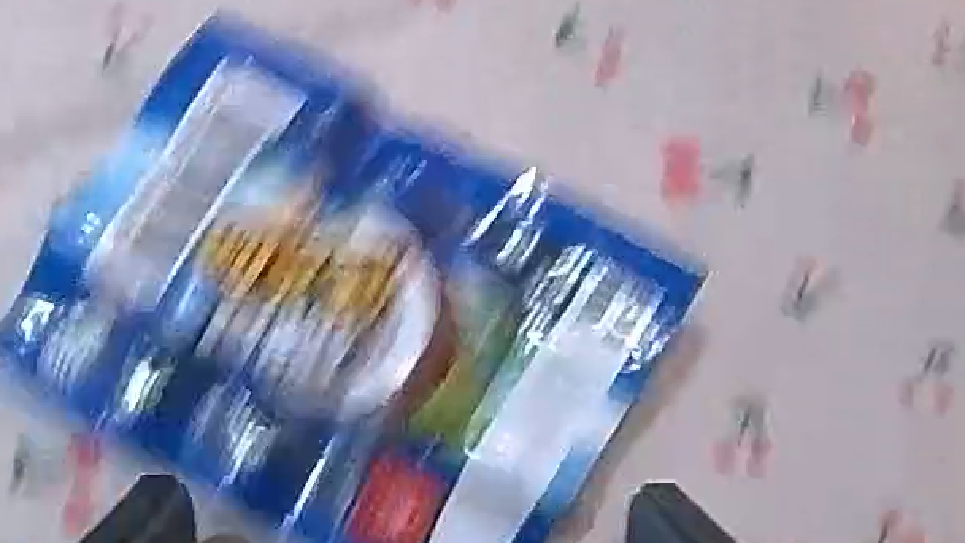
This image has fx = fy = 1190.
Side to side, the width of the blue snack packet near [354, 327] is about 9.0cm.
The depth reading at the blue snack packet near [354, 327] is 18.0cm.
